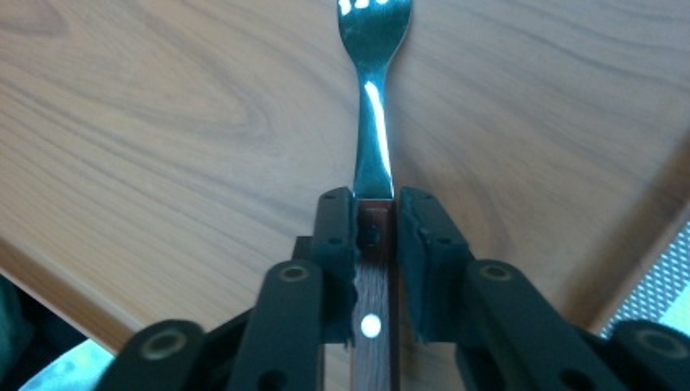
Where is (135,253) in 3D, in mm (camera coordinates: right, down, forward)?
(-94, 26, 158)

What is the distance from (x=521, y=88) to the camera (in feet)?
0.355

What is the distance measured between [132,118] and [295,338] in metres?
0.137

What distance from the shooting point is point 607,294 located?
0.110 metres

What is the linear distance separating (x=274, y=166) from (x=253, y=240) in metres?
0.031

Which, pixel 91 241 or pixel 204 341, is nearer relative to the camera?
pixel 204 341

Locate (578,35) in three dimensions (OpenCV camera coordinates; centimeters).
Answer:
(6.8, -4.7, 10.2)

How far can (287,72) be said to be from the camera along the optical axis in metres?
0.128

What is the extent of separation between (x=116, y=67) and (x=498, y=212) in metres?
0.161

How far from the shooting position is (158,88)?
143 mm

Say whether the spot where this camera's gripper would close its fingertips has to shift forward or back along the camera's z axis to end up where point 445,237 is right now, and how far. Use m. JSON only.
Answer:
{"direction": "back", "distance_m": 0.036}

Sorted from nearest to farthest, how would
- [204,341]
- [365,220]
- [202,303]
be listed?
[204,341] → [365,220] → [202,303]

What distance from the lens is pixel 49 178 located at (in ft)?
0.545

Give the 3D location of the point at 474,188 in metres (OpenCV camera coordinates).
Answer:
(0.043, -0.002, 0.116)

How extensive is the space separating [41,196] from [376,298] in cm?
17.4

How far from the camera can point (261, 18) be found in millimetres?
127

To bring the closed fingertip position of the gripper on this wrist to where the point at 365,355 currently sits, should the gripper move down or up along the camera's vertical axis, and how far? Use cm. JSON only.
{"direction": "down", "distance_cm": 3.5}

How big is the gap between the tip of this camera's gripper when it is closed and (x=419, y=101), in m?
0.041

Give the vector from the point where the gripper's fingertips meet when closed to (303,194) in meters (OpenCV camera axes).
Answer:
(-0.024, -0.007, 0.020)

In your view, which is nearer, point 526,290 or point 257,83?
point 526,290

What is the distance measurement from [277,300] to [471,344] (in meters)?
0.039

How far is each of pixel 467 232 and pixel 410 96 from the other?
4.9 cm

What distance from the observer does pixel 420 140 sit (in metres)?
0.119

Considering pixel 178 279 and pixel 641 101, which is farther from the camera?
pixel 178 279

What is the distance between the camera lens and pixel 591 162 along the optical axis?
0.106 meters

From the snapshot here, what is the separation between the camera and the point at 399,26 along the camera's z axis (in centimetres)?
9.7

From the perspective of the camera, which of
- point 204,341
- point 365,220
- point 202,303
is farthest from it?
point 202,303
